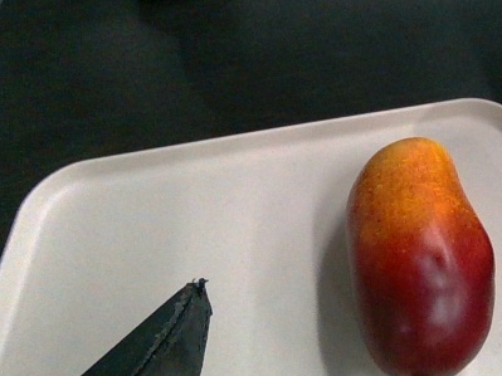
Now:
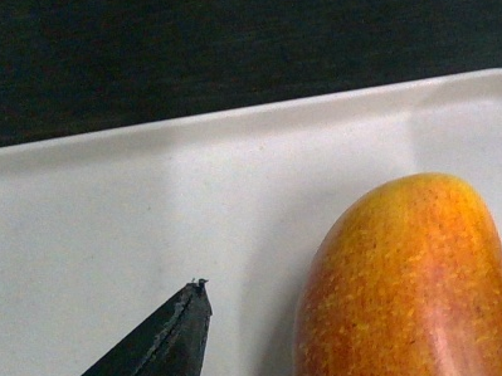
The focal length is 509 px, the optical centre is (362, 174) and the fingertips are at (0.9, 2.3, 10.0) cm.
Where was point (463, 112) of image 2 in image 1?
[446, 124]
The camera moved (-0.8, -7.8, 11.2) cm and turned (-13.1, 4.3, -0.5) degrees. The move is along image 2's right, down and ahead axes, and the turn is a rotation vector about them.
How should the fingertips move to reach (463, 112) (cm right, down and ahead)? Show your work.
Match in image 1: (446, 124)
Lens distortion: small
Corrected for the turn = (446, 124) rotated by (13.1, -4.3, 0.5) degrees = (411, 3)
Parallax in y = 3 - 112 = -109 px
Pixels from centre = 3 - 174 = -171 px
Depth = (focal length * move down - pixels from centre * move ahead) / parallax = (509 * (-7.8) - (-171) * 11.2) / (-109) = (-3970.2 - (-1915.2)) / (-109) = -2055 / (-109) = 18.9 cm
Right of the camera = (x - centre x) * depth / focal length = (463 - 362) * 18.9 / 509 = 3.8 cm
Down from the camera = (y - centre y) * depth / focal length = (112 - 174) * 18.9 / 509 = -2.3 cm
Offset = (right, down, depth) - fingertips = (3.8, -2.3, 18.9) - (0.9, 2.3, 10.0) = (2.9, -4.6, 8.9) cm
Between the fingers? no
